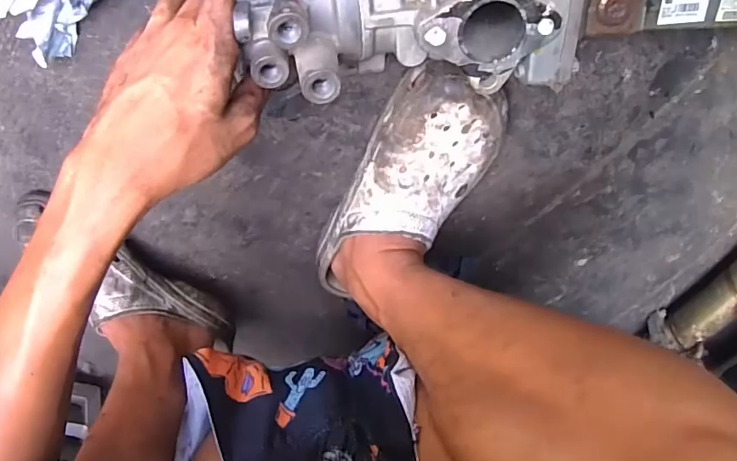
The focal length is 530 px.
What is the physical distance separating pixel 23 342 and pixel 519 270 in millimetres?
604

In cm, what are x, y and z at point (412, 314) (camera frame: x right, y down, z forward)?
(3.2, 6.3, 39.0)

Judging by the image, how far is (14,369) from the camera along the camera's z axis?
22.6 cm

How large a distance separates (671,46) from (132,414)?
1.995 feet

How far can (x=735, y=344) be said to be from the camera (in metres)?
1.046

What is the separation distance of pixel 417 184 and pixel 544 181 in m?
0.196

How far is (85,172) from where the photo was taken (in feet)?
0.771

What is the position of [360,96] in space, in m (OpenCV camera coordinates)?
(-0.007, -0.112, 0.430)

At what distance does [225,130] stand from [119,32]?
0.553 ft

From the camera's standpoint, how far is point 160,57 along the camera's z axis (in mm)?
250

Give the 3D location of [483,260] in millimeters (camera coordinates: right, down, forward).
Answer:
(146, 40, 657)

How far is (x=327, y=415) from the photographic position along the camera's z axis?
412mm

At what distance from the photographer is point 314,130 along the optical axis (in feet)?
1.477

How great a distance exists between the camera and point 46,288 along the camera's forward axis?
9.04 inches

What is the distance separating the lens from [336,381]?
45.2 centimetres

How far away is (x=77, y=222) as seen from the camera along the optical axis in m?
0.231
